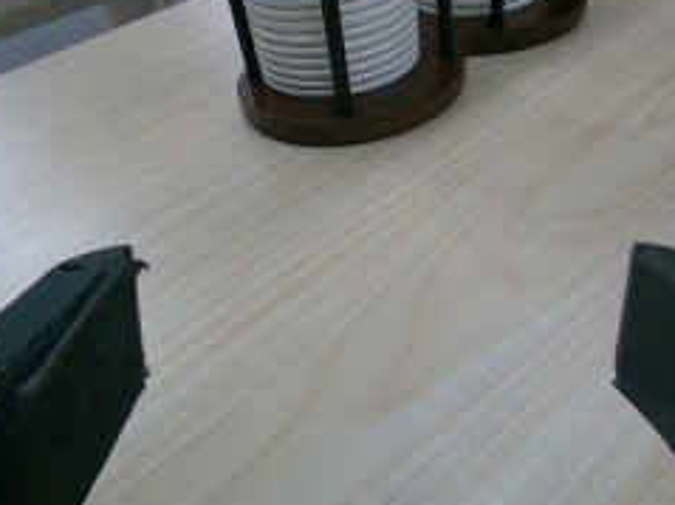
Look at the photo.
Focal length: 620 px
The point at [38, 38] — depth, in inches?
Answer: 57.6
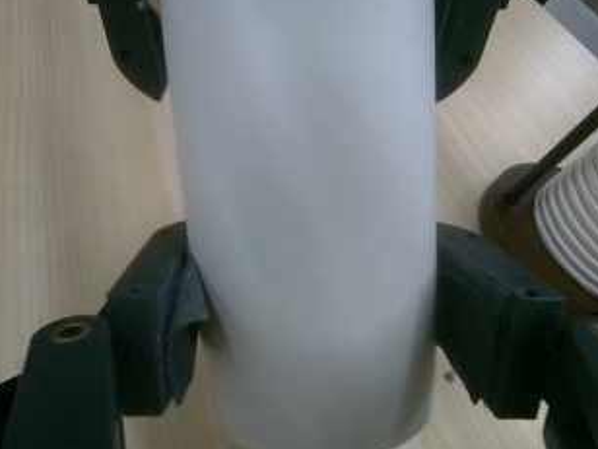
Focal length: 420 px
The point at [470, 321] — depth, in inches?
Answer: 2.9
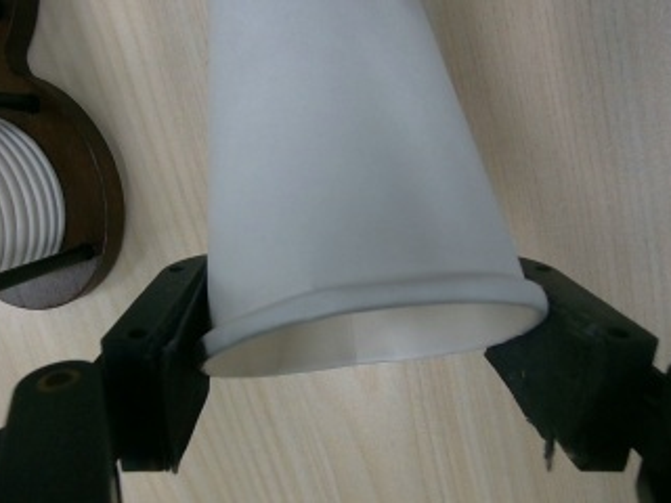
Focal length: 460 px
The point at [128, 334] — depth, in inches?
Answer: 2.5
